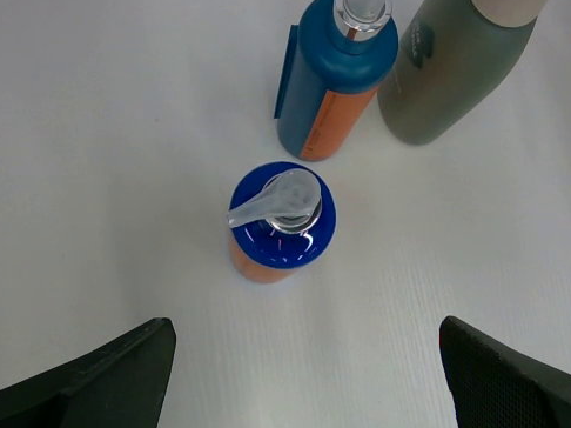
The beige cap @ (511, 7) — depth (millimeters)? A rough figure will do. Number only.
240
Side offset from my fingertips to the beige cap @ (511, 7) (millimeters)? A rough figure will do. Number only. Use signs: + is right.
109
